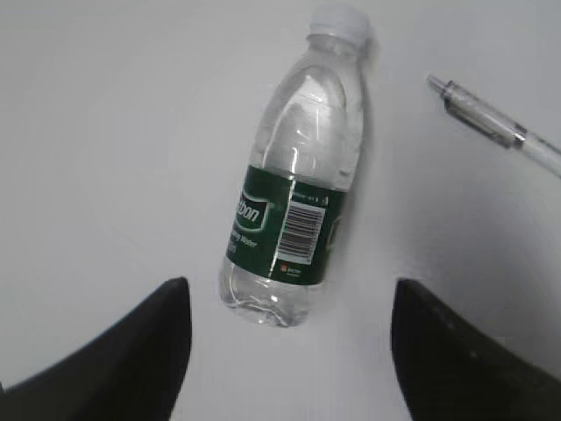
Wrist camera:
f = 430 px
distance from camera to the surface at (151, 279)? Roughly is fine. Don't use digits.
three hundred fourteen millimetres
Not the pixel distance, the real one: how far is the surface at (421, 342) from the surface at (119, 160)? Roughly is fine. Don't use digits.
two hundred seventy-four millimetres
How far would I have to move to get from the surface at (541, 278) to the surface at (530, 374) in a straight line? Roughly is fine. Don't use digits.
two hundred ten millimetres
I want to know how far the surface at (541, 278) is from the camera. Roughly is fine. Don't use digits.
two hundred fifty-three millimetres
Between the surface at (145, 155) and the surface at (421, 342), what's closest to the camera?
the surface at (421, 342)
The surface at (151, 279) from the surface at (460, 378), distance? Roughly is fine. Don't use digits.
two hundred sixty-nine millimetres
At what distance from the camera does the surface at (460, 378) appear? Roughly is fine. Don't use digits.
seventy-eight millimetres
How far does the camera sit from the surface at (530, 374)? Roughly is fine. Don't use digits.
seventy-four millimetres
